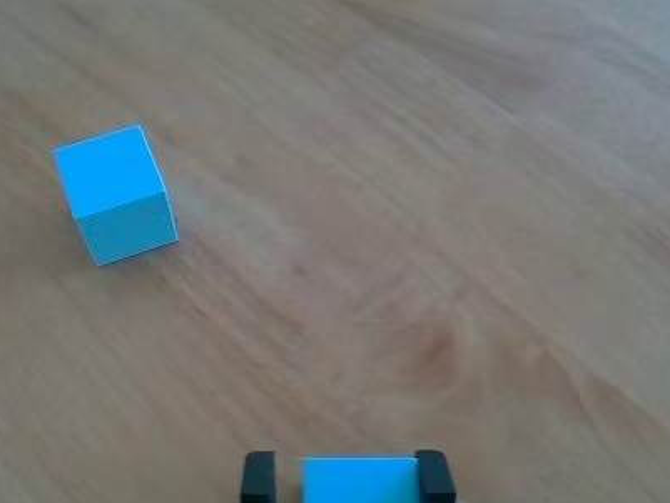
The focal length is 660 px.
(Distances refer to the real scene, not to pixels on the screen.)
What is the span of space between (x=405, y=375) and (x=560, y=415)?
2.02 inches

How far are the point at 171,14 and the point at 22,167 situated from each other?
3.99 inches

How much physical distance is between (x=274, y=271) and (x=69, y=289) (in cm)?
7.1

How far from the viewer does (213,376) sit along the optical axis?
20.9 cm

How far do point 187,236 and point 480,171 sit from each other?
0.12m

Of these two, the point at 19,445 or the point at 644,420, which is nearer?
the point at 19,445

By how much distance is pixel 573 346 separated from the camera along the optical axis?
0.738ft

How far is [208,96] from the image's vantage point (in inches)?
10.79

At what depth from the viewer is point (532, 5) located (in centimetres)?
31.9

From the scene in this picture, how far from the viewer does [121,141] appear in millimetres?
219

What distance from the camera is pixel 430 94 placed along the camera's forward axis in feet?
0.93

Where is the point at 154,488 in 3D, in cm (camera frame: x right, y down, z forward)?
(-5.4, 7.1, 18.8)

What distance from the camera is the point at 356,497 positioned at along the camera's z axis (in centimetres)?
16.0

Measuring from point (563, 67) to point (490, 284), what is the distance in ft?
0.39

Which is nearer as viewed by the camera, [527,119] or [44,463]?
[44,463]

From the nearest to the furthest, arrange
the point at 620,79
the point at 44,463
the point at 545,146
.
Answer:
the point at 44,463, the point at 545,146, the point at 620,79

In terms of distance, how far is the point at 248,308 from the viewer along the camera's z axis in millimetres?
223

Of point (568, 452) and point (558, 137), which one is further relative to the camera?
point (558, 137)

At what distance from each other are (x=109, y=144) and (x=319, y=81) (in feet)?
0.33

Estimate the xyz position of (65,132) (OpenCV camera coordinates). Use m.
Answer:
(-0.107, -0.047, 0.258)

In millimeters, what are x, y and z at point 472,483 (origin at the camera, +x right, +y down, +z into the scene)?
(42, 71, 197)

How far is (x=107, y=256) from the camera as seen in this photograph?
0.23 m

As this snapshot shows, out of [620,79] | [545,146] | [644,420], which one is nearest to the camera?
[644,420]
